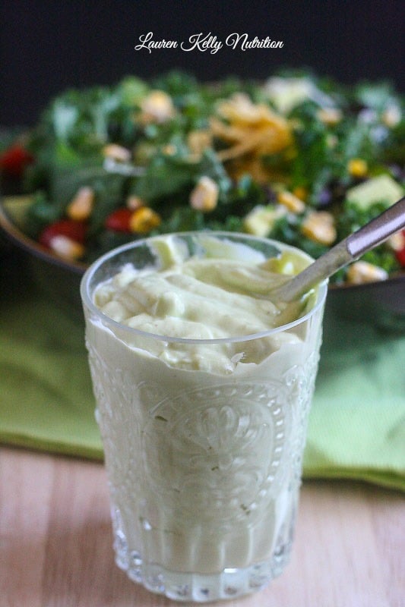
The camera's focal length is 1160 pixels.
Is the distance from the camera to the glass base greater than the distance to the cherry tomato seen at column 64, row 231? (Y/N)
Answer: N.
The cherry tomato seen at column 64, row 231 from the glass rim seen at column 189, row 340, distance?
Answer: Around 22.7 centimeters.
Is the glass rim more than 61 centimeters from where the picture was taken? (Y/N)
Answer: N.
The textured glass tumbler vs the surface at column 132, row 116, which is nearer the lens?
Answer: The textured glass tumbler.
Let me know the depth of the surface at column 209, row 141.
Answer: Around 63.0 centimeters.
